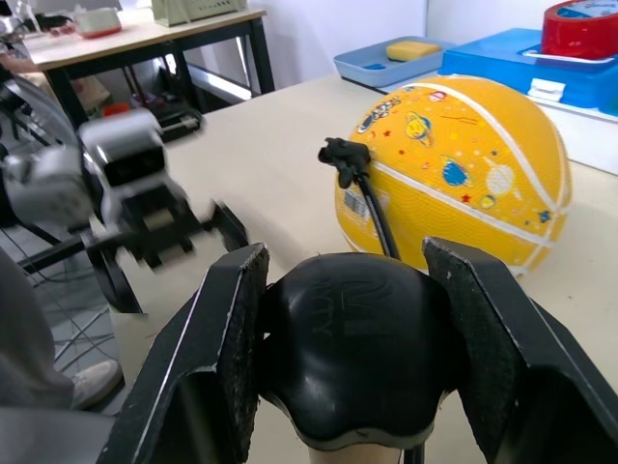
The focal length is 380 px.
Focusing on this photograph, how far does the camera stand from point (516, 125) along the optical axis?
22.6cm

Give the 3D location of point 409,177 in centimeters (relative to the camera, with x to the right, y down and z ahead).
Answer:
(6.3, -3.3, 23.5)

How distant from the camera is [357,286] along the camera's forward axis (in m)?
0.080

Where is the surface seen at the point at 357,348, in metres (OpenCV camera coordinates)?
(0.009, 0.022, 0.070)

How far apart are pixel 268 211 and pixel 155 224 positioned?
18.3cm

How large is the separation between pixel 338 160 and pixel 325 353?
175 millimetres

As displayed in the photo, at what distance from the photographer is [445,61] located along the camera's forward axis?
0.555 m

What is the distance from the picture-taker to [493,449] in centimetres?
6.5

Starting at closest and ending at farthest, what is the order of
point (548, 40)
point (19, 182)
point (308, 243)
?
point (19, 182), point (308, 243), point (548, 40)

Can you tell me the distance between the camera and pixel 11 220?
1.045 ft

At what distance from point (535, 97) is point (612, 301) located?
0.907 ft

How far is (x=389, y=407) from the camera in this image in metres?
0.065

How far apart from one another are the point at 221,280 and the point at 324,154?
17.1cm

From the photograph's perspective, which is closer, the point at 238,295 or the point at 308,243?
the point at 238,295

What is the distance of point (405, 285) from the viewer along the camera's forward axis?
8.0cm

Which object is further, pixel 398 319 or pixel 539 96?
pixel 539 96

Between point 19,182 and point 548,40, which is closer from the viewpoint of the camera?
point 19,182

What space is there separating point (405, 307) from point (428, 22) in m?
1.088

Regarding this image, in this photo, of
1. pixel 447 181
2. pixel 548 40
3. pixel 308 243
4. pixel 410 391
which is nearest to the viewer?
pixel 410 391

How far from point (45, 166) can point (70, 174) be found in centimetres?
2.1

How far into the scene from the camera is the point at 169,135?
269 mm

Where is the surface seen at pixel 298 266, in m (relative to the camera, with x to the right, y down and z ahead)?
(-0.002, 0.009, 0.091)

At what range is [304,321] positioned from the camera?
0.245ft
